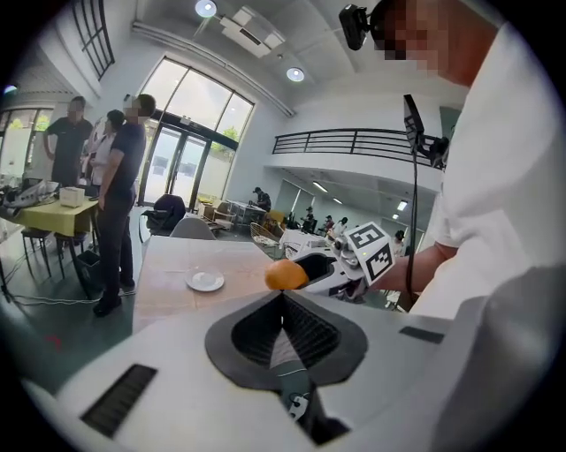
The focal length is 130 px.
Query: Give a pixel on the food, and its distance along the optical axis in cm. It may not be in the frame, in which case answer "unknown".
Result: x=286, y=275, 20 centimeters
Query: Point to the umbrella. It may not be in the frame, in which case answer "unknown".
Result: unknown
Query: Which is nearer to the camera, would you say: the plate or the point at x=190, y=184? It may not be in the frame, in which case answer "unknown".
Result: The plate
Query: How far back from the lens is the point at x=239, y=206? A rough figure will do.
Result: 382 centimeters
